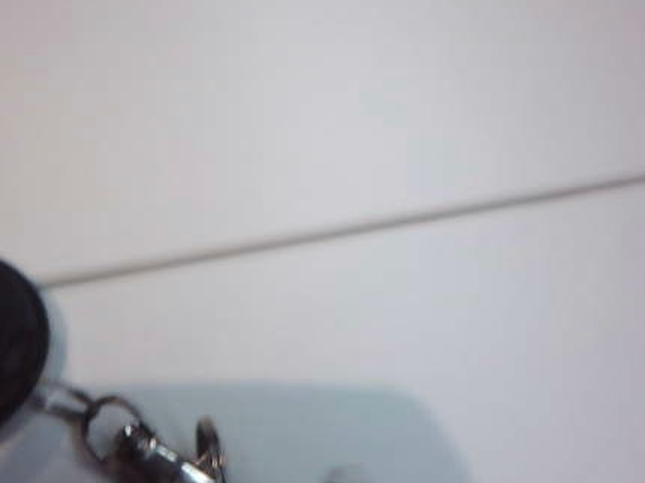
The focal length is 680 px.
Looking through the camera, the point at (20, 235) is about 13.2 cm away.
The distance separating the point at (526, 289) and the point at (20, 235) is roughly 10.4 cm.
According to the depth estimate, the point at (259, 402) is 12.5 cm from the camera.
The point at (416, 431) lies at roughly 12.8 cm from the camera.
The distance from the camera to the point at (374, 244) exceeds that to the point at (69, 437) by 3.0 cm.
